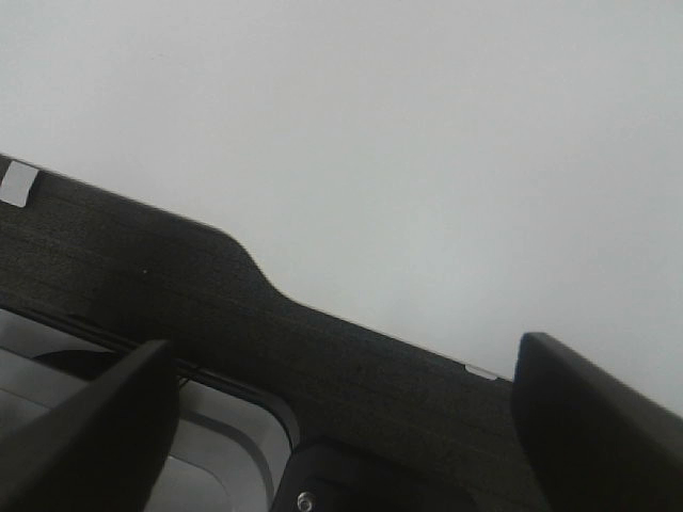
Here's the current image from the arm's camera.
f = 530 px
Tell me the distance from the viewpoint to the surface at (268, 35). Roughly is fine.

13 in.

Camera-to-surface at (84, 163) range? Roughly is fine.

12 in.

What depth does the camera see the surface at (480, 350) at? Roughly is fine.

11 in.

Estimate the camera's range to the surface at (679, 27). Roughly is fine.

12 in.

At what distance from the camera does the surface at (212, 443) appear? Roughly is fine.

24 in.

